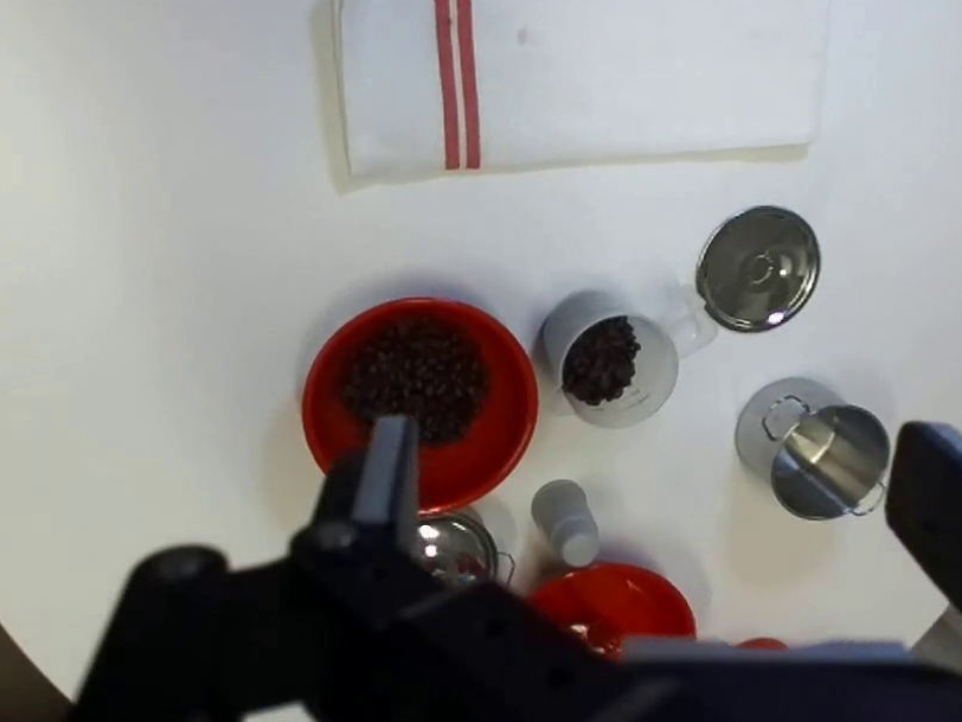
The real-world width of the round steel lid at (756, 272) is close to 3.6 inches.
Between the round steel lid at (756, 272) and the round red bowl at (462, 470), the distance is 10.3 inches.
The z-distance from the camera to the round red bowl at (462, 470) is 24.9 inches.
